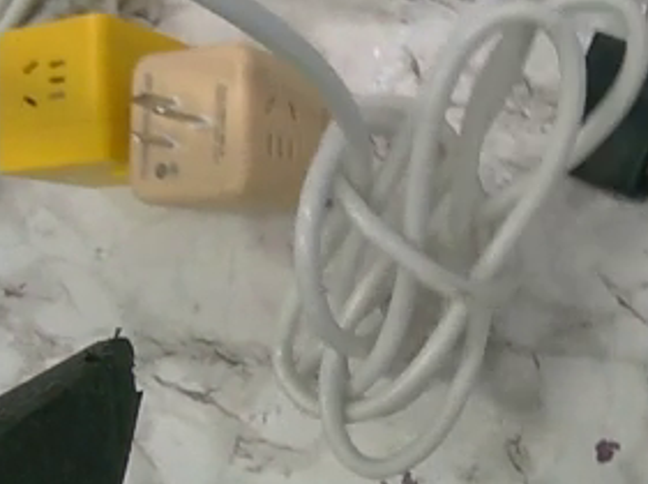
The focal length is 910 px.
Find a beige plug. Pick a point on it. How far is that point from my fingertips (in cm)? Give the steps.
Where the fingertips would meet: pixel (400, 360), depth: about 14.9 cm
Beige plug: pixel (227, 118), depth: about 31.9 cm
Ahead = object depth - fingertip depth = 31.9 - 14.9 = 17.0 cm
Right of the fingertips: about -6.8 cm
Down from the fingertips: about -6.3 cm
Total distance = sqrt(ahead^2 + right^2 + down^2) = sqrt(17.0^2 + (-6.8)^2 + (-6.3)^2) = 19.4 cm
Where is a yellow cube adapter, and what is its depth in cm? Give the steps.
Location: (63, 102)
Opposite edges: (69, 183), (93, 14)
Size in pixels = sqrt((93 - 69)^2 + (183 - 14)^2) = 171 px
True size: about 6.8 cm
Depth = focal length * true size / size in pixels = 910 * 6.8 / 171 = 36.2 cm
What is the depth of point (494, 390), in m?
0.340
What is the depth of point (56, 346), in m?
0.424
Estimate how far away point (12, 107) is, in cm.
36.2
